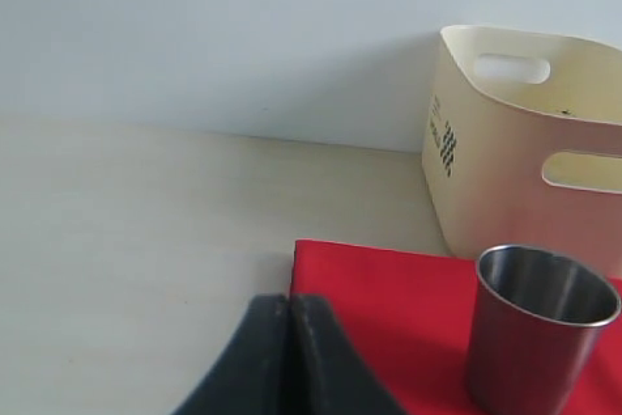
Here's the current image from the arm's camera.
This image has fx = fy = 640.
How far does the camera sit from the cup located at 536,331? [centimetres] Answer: about 32.9 cm
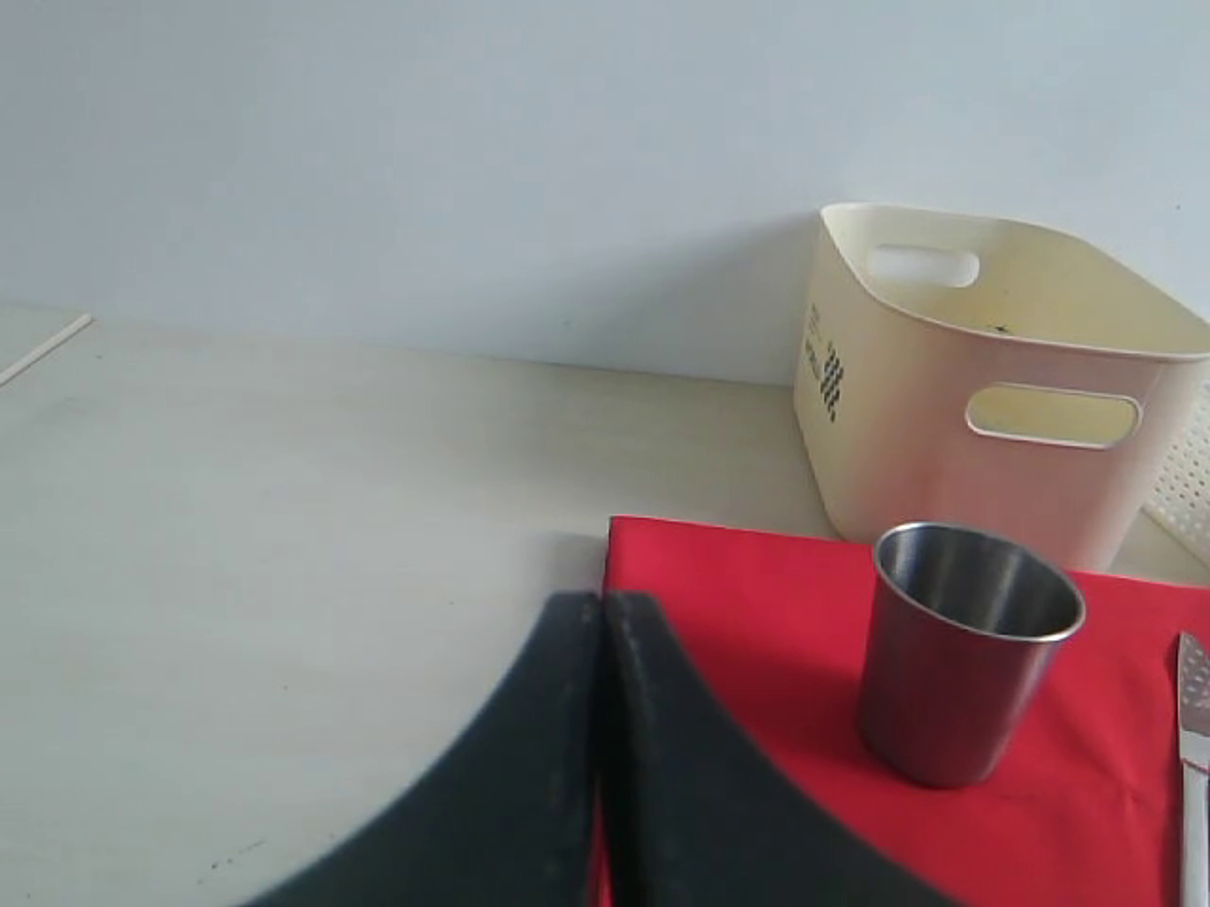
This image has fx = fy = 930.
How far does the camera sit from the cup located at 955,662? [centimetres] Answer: about 33.0 cm
